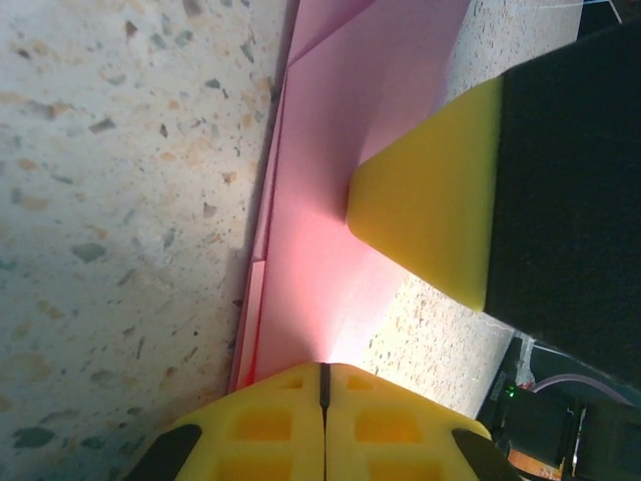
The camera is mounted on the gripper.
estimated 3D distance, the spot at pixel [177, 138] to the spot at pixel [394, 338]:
12.0 centimeters
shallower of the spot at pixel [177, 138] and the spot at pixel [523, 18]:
the spot at pixel [177, 138]
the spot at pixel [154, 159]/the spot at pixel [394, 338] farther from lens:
the spot at pixel [394, 338]
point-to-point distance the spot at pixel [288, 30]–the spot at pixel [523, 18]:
21.9 centimeters
